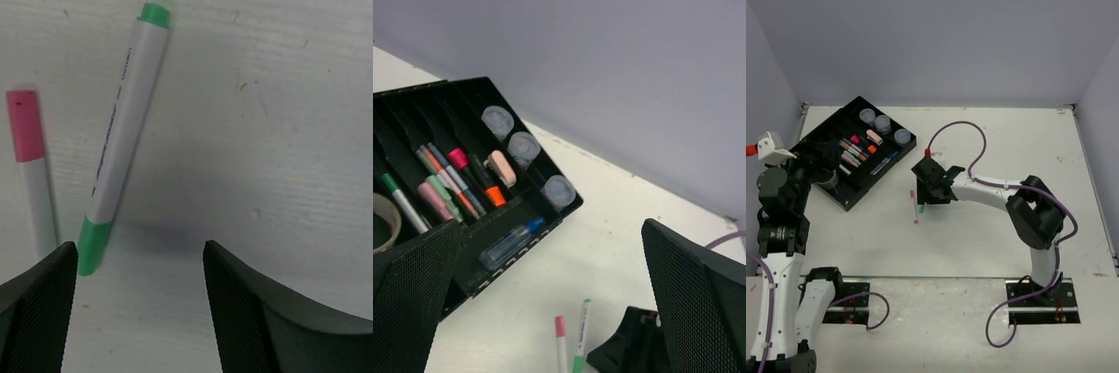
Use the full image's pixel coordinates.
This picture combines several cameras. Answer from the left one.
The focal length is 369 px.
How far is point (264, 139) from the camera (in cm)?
15.2
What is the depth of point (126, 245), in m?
0.18
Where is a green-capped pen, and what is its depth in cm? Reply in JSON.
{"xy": [123, 146], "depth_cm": 16.0}
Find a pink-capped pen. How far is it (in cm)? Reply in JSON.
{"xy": [32, 164], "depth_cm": 16.5}
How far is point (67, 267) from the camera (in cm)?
12.8
